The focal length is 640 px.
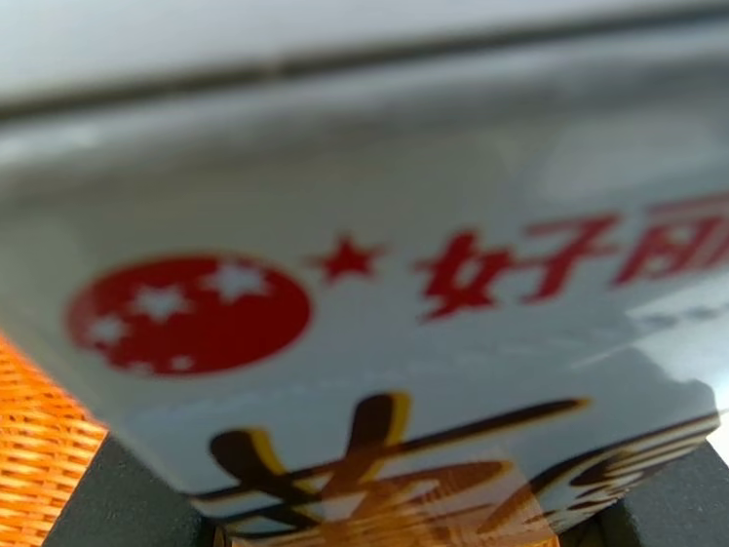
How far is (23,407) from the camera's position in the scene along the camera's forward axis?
0.27m

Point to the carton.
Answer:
[380, 254]

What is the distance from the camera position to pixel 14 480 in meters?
0.25

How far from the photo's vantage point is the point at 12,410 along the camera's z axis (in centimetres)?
27.2

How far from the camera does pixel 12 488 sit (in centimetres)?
25.2
